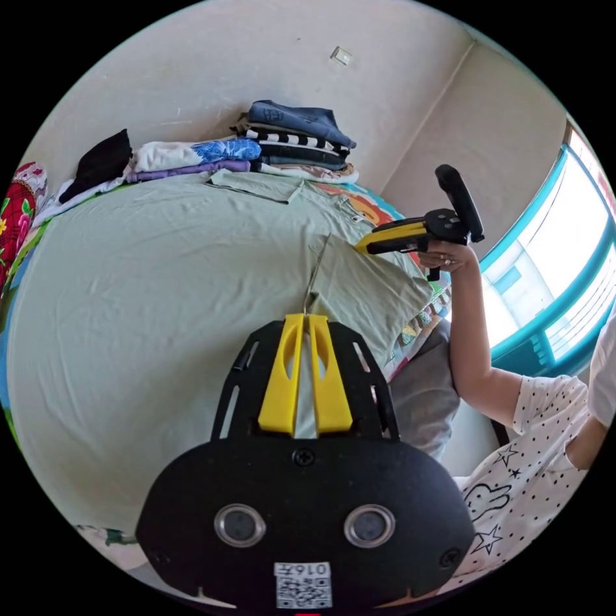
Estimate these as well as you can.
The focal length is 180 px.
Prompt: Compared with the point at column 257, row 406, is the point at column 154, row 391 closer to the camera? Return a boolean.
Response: false

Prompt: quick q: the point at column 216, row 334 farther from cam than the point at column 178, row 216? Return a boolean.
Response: false

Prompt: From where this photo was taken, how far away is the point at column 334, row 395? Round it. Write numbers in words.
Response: seven centimetres

